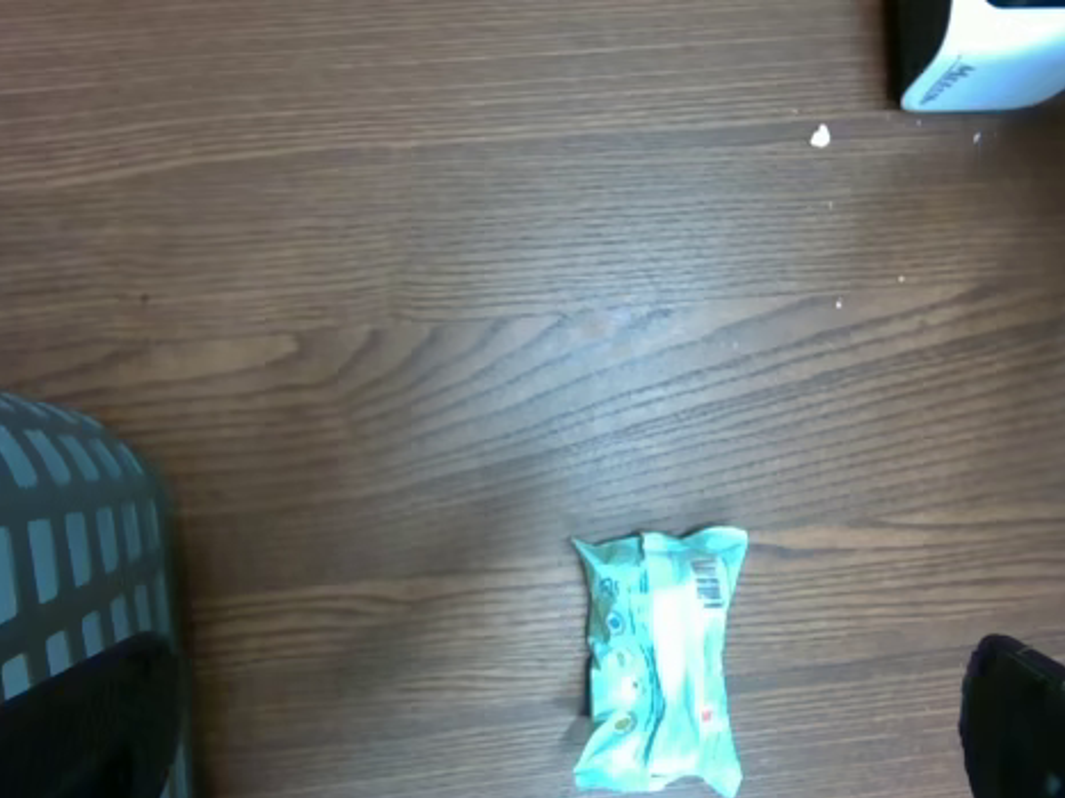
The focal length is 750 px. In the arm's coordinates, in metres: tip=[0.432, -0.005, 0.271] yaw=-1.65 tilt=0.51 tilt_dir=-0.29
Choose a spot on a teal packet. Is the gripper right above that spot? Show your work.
Teal packet: at (661, 579)
Spot straight below the gripper: (493, 501)
Error right in the image ~ 0.079 m
Error up in the image ~ -0.035 m
Image right, in the arm's axes = (cos(yaw), sin(yaw)) = (cos(-1.65), sin(-1.65)) = (-0.079, -0.997)
Image up, in the arm's axes = (-sin(yaw), cos(yaw)) = (0.997, -0.079)
Move = error right * image right + error up * image up = 0.079 * (-0.079, -0.997) + (-0.035) * (0.997, -0.079) = (-0.041, -0.076) m
Target = tip + move = (0.432, -0.005) + (-0.041, -0.076) = (0.391, -0.081) m
Distance to move = sqrt((-0.041)**2 + (-0.076)**2) = 0.086 m
Lined up (within 0.02 m)? 0.086 >= 0.02, so no
